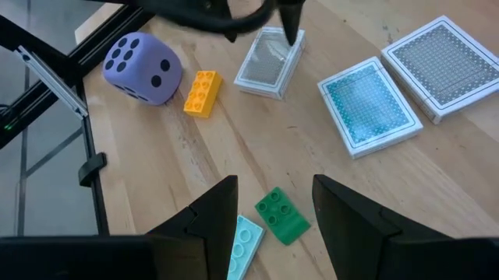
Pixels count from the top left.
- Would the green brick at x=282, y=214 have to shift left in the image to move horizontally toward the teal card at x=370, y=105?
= no
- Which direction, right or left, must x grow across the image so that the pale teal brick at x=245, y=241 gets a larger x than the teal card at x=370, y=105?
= left
